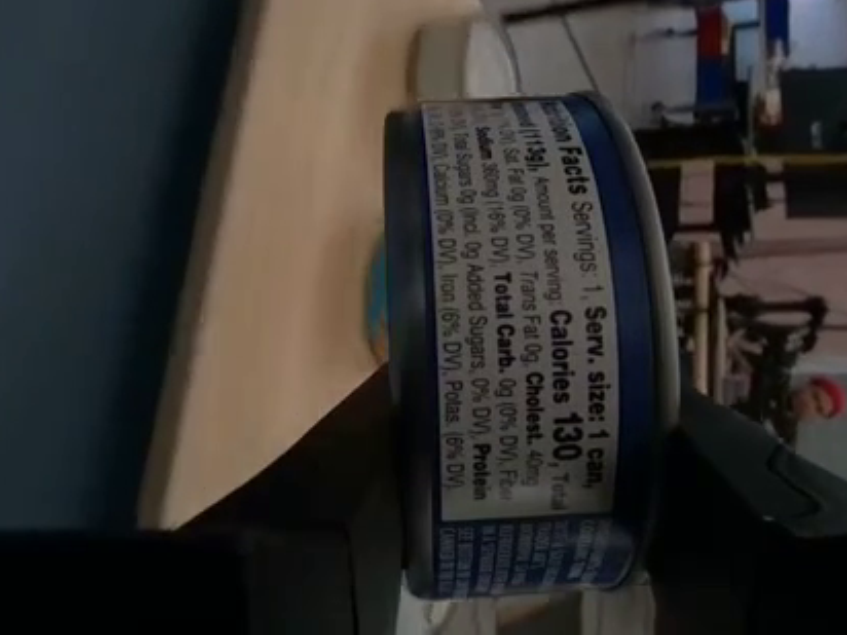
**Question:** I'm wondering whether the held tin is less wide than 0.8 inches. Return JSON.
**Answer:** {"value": false}

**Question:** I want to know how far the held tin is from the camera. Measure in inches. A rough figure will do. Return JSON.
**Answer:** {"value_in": 3}

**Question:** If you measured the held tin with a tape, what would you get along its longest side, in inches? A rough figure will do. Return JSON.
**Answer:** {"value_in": 3}

